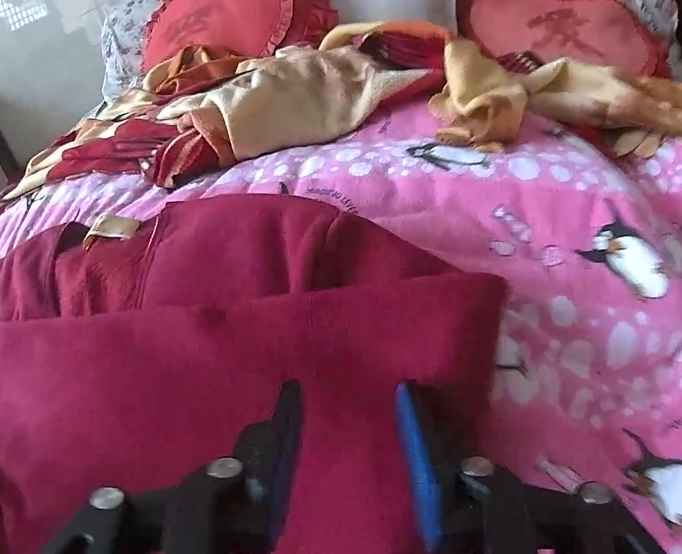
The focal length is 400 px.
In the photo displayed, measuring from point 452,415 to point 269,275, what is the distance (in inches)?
3.65

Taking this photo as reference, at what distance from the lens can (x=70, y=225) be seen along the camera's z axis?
0.777 feet

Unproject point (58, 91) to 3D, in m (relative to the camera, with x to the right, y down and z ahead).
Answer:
(-1.050, -0.706, 1.080)

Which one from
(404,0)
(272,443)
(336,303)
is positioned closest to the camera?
(272,443)

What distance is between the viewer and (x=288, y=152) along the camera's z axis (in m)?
0.274

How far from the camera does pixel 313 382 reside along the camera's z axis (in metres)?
0.136

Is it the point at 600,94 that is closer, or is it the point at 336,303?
the point at 336,303

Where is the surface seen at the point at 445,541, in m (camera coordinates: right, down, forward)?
(0.019, 0.048, 0.058)

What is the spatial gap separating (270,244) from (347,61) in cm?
23.0

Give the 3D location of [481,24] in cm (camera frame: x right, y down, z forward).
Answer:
(24.4, -44.5, 56.1)

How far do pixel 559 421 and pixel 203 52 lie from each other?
2.014 ft

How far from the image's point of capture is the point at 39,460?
15.5cm

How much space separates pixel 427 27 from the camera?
0.274m

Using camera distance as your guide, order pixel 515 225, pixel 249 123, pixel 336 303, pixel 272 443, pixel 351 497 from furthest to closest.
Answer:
pixel 249 123 > pixel 515 225 > pixel 336 303 > pixel 351 497 > pixel 272 443

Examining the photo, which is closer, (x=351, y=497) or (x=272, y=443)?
(x=272, y=443)

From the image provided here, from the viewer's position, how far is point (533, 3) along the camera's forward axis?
523 millimetres

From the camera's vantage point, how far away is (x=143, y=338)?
16.8 cm

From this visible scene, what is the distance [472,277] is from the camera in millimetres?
134

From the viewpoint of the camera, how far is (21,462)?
156 mm

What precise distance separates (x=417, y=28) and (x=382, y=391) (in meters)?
0.294

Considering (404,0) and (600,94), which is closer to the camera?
(600,94)

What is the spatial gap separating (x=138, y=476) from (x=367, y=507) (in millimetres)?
106

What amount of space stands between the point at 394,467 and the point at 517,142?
22.3 centimetres
